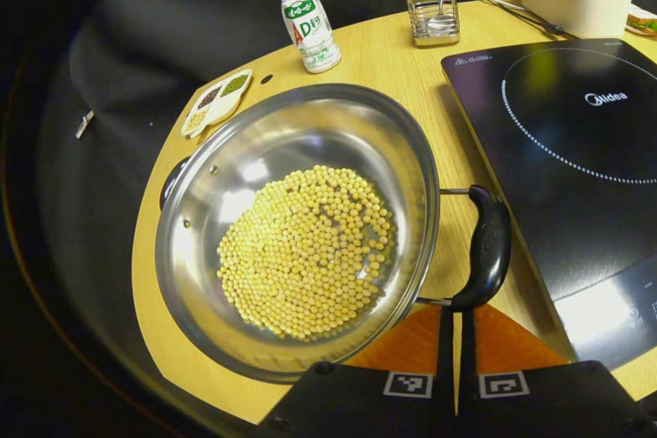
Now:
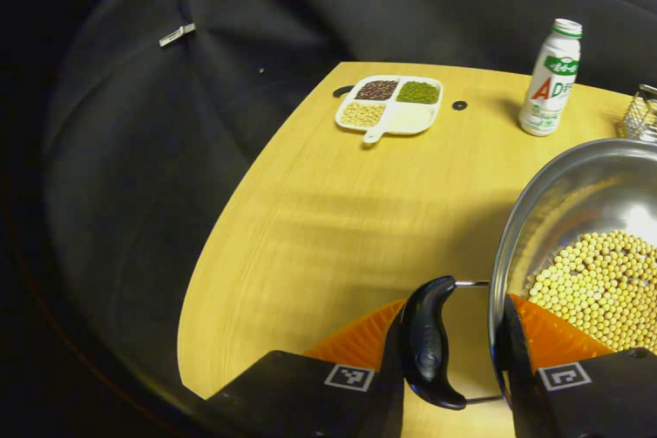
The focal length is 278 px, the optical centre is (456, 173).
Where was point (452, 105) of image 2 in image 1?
[261, 81]
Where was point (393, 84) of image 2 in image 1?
[220, 88]
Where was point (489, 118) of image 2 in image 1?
[286, 77]
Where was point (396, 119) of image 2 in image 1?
[215, 111]
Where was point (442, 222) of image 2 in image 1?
hidden
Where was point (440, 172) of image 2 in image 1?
hidden
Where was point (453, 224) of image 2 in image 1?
hidden
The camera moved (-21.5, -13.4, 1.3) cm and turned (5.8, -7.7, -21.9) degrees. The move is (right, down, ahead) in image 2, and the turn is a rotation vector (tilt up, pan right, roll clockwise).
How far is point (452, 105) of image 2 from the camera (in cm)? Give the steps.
In image 1: (261, 81)
Lens distortion: too large to triangulate
Depth by eye ≈ 45.9 cm
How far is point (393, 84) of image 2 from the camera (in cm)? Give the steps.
In image 1: (220, 88)
Lens distortion: too large to triangulate
Depth by eye ≈ 46.2 cm
